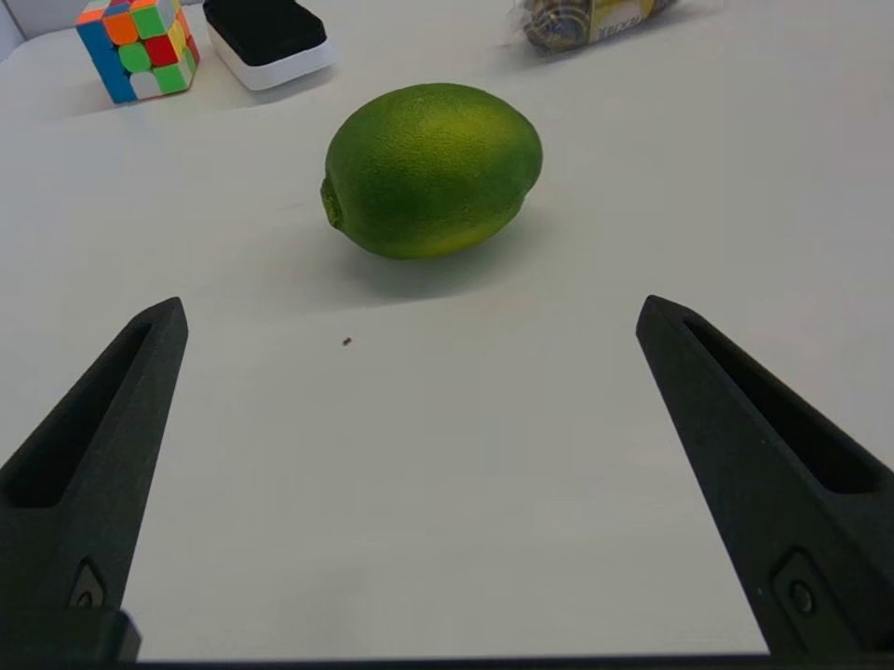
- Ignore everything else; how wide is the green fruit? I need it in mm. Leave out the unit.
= 84
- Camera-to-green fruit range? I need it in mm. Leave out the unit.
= 215
